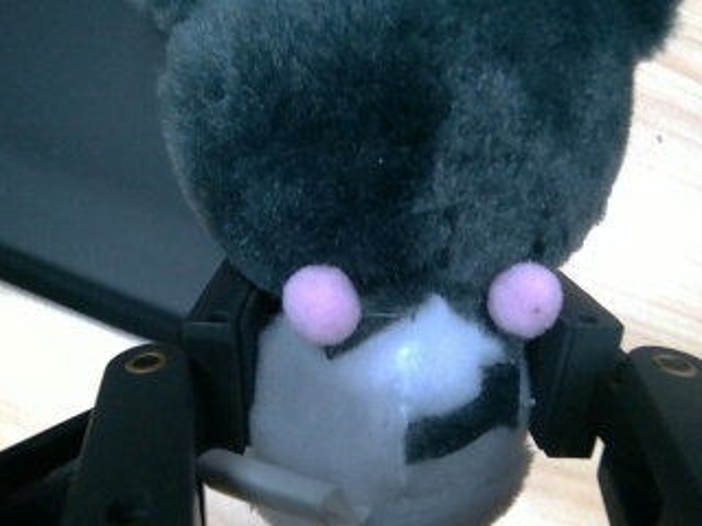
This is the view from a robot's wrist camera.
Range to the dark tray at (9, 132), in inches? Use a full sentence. The distance from the camera to the dark tray at (9, 132) is 8.7 inches.
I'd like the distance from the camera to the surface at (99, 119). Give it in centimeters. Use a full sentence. The z-distance from the camera to the surface at (99, 119) is 21.9 centimeters.
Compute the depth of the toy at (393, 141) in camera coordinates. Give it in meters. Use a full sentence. Along the camera's viewing axis, the toy at (393, 141) is 0.064 meters out.
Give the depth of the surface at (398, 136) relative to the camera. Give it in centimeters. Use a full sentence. The estimated depth of the surface at (398, 136) from the camera is 6.4 centimeters.
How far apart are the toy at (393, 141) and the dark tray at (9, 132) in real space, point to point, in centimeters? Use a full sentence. In the real scene, the toy at (393, 141) and the dark tray at (9, 132) are separated by 23.2 centimeters, point to point.
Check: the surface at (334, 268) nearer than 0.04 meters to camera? No
